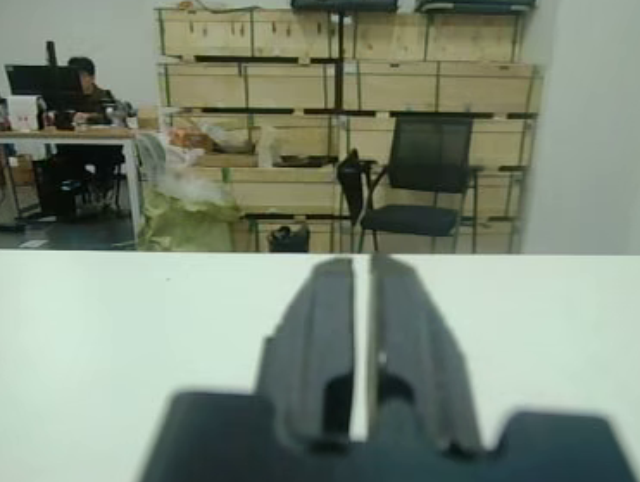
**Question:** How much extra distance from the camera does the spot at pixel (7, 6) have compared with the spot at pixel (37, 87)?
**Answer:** 999 mm.

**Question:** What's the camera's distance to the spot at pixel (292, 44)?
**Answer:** 2300 mm.

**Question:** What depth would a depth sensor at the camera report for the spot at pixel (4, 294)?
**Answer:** 460 mm.

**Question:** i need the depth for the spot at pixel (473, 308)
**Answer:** 404 mm.

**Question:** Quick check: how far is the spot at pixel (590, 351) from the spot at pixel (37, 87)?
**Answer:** 3053 mm.

